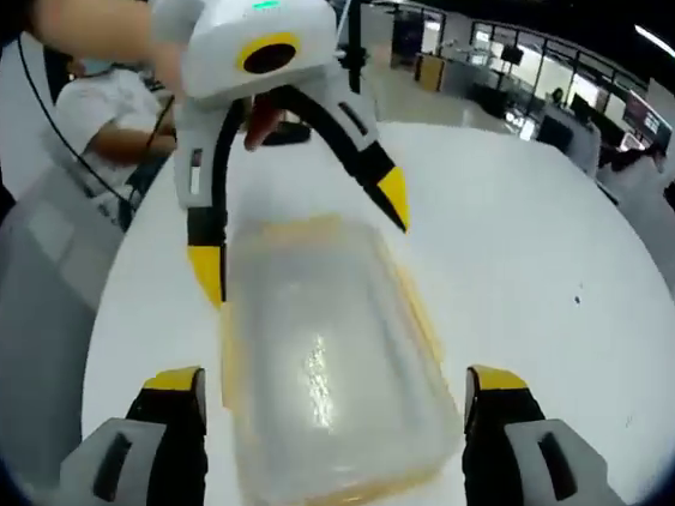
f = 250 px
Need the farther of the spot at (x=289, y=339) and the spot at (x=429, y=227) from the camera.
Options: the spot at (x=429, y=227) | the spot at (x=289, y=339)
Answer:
the spot at (x=429, y=227)
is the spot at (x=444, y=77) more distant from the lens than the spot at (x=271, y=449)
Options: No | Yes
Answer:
Yes
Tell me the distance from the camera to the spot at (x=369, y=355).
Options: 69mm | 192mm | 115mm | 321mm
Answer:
192mm
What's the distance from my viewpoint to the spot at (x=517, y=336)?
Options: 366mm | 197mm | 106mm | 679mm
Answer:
197mm
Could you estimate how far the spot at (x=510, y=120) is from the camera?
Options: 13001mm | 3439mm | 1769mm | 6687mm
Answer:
3439mm
